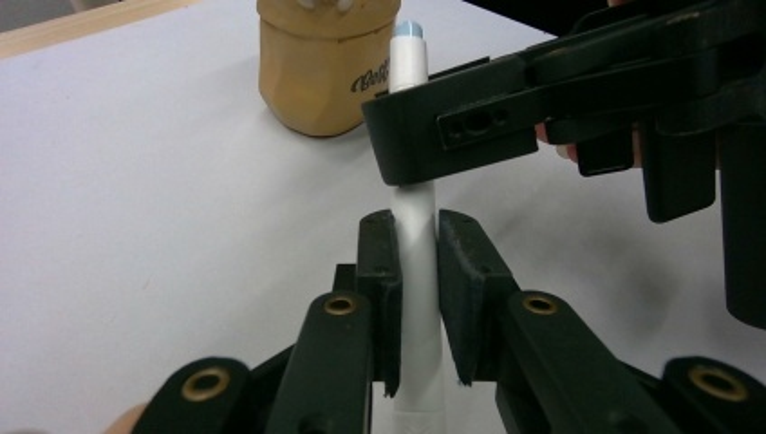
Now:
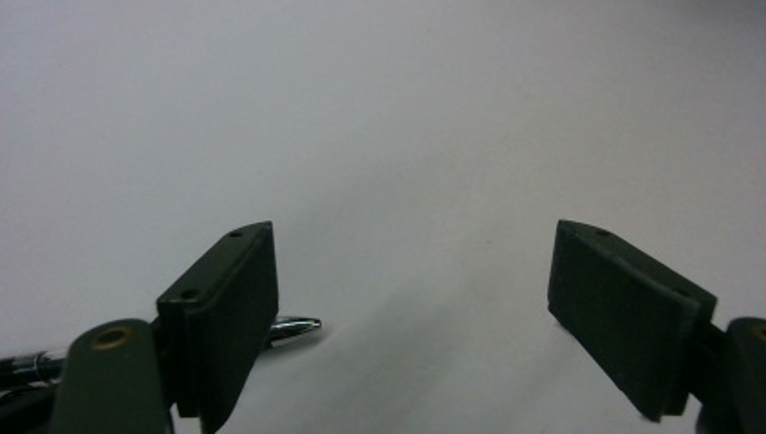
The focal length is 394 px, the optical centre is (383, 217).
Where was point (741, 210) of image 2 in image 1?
out of view
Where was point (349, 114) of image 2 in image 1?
out of view
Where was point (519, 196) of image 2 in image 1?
out of view
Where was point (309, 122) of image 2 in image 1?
out of view
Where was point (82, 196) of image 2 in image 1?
out of view
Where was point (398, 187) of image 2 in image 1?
out of view
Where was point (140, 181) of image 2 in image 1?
out of view
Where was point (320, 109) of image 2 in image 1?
out of view
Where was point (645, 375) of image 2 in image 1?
on the gripper
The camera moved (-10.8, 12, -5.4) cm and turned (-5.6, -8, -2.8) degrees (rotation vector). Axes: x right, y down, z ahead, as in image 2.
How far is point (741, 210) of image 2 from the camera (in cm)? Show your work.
In image 1: out of view, so can't triangulate
Depth by eye ≈ 16.3 cm
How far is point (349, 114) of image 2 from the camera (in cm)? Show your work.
In image 1: out of view, so can't triangulate
Depth by eye ≈ 20.1 cm
